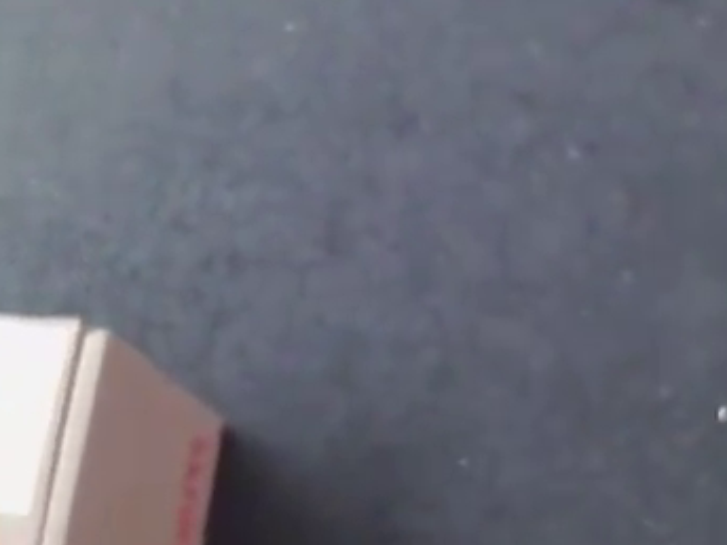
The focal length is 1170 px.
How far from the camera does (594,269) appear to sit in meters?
0.343

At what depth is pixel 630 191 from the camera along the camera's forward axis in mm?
351

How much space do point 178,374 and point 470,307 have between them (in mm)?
93

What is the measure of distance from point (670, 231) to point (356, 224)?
98 millimetres

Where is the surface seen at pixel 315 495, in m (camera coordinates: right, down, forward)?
(-0.014, 0.065, 0.335)

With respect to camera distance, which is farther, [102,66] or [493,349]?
[102,66]

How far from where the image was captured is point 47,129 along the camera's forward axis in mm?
409

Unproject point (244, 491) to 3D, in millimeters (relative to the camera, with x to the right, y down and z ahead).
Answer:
(-36, 65, 341)

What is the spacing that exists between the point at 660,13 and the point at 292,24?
12.8cm

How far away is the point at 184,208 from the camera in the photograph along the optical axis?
382 millimetres

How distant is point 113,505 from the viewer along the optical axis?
278 millimetres

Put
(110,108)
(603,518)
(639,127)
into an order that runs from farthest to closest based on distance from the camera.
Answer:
(110,108)
(639,127)
(603,518)

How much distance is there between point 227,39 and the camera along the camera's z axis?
406mm

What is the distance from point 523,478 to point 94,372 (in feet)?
0.417

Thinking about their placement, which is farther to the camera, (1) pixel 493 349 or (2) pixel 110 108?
(2) pixel 110 108

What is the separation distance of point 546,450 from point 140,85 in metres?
0.195

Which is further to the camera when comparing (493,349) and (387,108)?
(387,108)

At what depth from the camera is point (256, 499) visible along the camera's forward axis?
33.9cm

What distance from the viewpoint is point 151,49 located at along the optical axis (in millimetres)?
413

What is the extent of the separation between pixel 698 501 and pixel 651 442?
0.87 inches

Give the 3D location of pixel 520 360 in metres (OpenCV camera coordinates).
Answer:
(0.046, 0.025, 0.338)

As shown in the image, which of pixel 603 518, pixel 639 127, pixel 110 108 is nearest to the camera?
pixel 603 518

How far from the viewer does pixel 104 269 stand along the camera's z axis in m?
0.381
